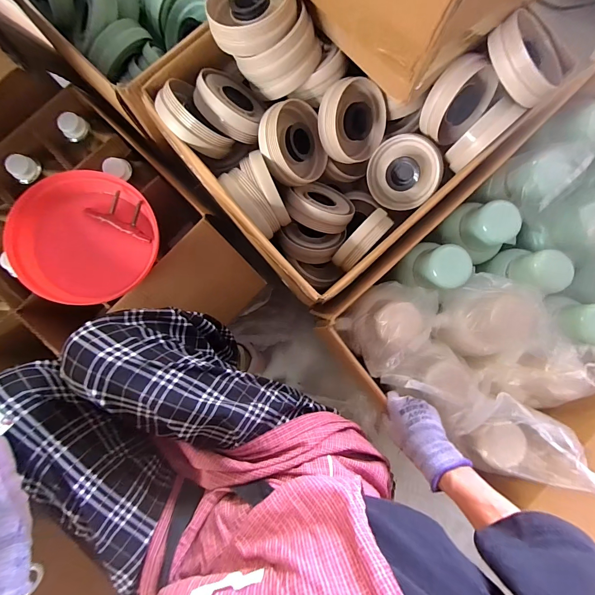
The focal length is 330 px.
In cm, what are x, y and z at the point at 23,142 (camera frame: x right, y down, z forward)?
(-49.7, -28.1, 59.3)

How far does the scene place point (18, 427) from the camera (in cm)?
36.4

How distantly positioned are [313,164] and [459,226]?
0.311m

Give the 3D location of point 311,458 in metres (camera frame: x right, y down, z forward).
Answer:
(0.018, 0.207, 0.422)

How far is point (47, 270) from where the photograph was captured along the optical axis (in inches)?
21.53

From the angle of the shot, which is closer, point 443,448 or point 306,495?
point 306,495

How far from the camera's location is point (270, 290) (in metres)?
0.720

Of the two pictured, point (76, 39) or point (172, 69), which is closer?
point (172, 69)

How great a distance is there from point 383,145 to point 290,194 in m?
0.201

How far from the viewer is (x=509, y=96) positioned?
0.502m

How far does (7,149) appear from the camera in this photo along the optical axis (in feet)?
1.922

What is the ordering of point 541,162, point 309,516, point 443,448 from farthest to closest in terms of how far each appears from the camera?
point 541,162 → point 443,448 → point 309,516

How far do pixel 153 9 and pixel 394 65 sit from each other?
0.463 meters

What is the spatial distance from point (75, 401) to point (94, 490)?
10.7 cm

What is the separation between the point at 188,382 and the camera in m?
0.398

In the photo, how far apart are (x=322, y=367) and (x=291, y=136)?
540mm

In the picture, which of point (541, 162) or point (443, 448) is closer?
point (443, 448)

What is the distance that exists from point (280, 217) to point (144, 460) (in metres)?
0.416

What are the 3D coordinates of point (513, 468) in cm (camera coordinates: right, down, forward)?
(33.6, 26.5, 50.8)

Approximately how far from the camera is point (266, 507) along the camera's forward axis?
1.118 ft

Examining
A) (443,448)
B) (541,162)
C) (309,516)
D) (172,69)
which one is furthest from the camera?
(541,162)

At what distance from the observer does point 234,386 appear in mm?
430

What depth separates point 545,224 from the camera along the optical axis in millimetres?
643
